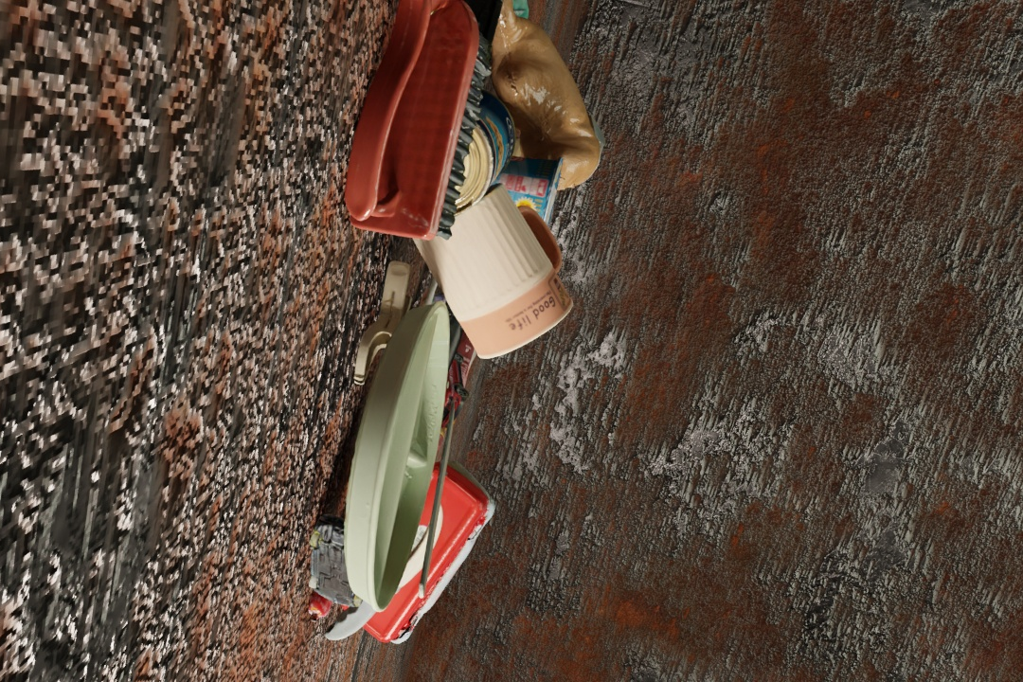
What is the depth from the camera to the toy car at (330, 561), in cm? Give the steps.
Edges: (324, 515), (340, 604)
Real size parallel to the image plane ≈ 7.4 cm
Size in the image = sqrt((340 - 324)^2 + (604 - 515)^2) = 90 px
Focal length ≈ 870 px
Depth = focal length * real size / size in the image = 870 * 7.4 / 90 = 71.5 cm
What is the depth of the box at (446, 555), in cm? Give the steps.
Edges: (466, 470), (384, 642)
Real size parallel to the image plane ≈ 20.3 cm
Size in the image = sqrt((466 - 384)^2 + (642 - 470)^2) = 191 px
Depth = focal length * real size / size in the image = 870 * 20.3 / 191 = 92.5 cm
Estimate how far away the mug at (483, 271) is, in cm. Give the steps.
Edges: (458, 212), (533, 340)
Real size parallel to the image plane ≈ 11.3 cm
Size in the image = sqrt((533 - 458)^2 + (340 - 212)^2) = 148 px
Depth = focal length * real size / size in the image = 870 * 11.3 / 148 = 66.4 cm
